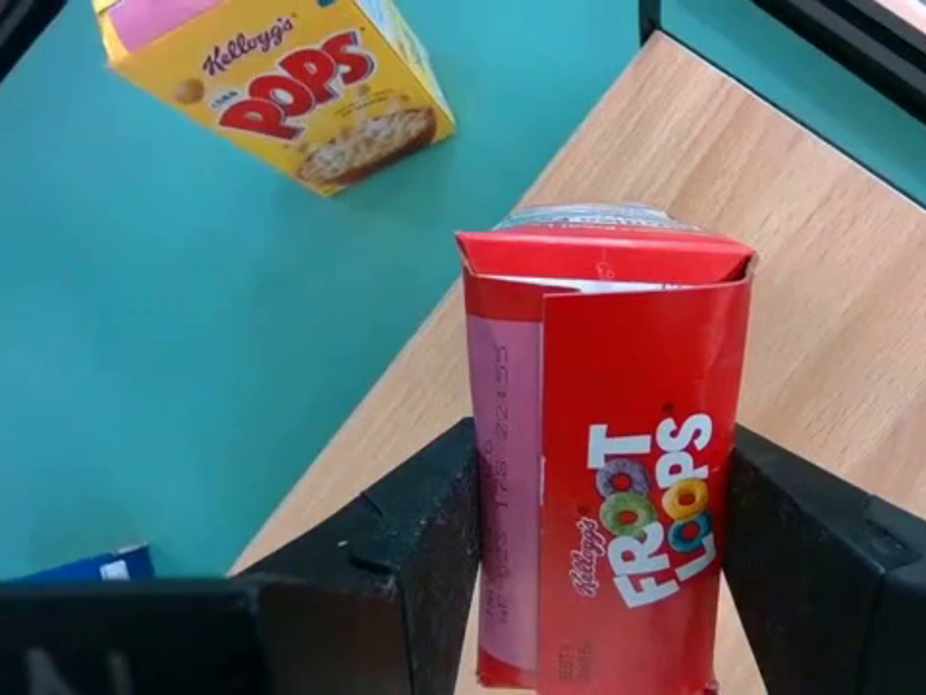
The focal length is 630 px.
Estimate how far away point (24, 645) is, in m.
0.035
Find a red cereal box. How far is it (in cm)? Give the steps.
Position in the image: (606, 292)
Edges: (481, 449), (730, 449)
Size in the image = 730 − 481 = 249 px
True size ≈ 3.6 cm
Distance = focal length × true size / size in the image = 630 × 3.6 / 249 = 9.1 cm
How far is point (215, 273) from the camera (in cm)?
29.6
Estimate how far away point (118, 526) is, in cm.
29.7
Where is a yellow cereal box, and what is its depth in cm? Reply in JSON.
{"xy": [298, 76], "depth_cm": 21.1}
